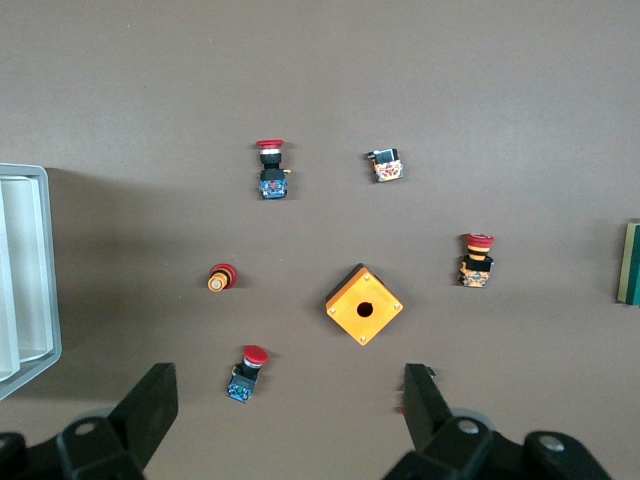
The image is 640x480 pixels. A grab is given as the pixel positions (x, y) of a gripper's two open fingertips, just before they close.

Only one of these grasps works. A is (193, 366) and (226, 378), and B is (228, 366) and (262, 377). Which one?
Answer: B

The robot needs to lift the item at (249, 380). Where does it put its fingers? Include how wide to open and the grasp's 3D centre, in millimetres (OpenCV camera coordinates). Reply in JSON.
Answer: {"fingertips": [[228, 362], [264, 377]], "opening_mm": 59, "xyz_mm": [-115, 189, 584]}

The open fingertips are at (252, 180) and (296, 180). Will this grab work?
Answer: Yes

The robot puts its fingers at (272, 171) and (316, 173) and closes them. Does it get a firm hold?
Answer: No

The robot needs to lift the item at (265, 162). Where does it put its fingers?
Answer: [[254, 170], [292, 168]]

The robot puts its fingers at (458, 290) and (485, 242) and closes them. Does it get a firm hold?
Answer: No

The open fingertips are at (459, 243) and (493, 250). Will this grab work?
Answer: Yes

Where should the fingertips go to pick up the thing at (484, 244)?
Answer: [[449, 262], [494, 268]]

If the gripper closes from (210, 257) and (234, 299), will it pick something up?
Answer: Yes

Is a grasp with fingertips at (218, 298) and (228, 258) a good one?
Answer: Yes

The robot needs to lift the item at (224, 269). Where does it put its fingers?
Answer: [[211, 263], [233, 291]]

